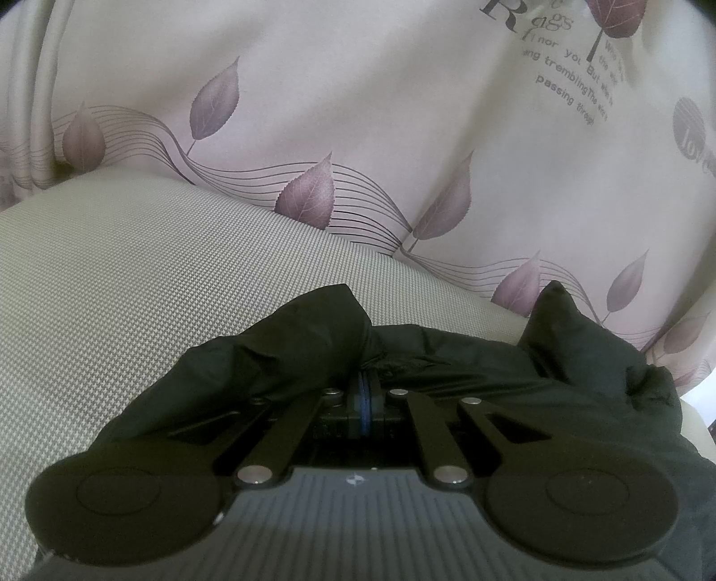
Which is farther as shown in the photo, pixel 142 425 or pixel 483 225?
pixel 483 225

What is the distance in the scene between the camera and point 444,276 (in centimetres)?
34.2

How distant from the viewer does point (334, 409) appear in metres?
0.10

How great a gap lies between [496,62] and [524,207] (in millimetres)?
149

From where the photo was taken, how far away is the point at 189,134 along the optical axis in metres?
0.31

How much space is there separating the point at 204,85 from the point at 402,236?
27.9 centimetres

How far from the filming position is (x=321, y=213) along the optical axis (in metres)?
0.34

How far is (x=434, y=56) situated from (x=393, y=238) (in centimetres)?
19.6

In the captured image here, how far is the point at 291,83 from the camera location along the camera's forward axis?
0.28 m

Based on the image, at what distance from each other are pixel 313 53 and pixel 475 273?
0.29 meters

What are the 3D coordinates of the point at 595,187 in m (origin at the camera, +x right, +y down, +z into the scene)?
(0.268, -0.124, 0.286)

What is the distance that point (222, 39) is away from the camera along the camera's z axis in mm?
247

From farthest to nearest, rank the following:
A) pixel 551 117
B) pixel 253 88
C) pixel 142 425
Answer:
pixel 253 88 → pixel 551 117 → pixel 142 425

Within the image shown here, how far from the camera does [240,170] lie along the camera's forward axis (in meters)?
0.33

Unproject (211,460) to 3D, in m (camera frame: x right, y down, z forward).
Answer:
(-0.031, 0.035, 0.062)

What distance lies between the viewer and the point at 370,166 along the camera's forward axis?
316 mm

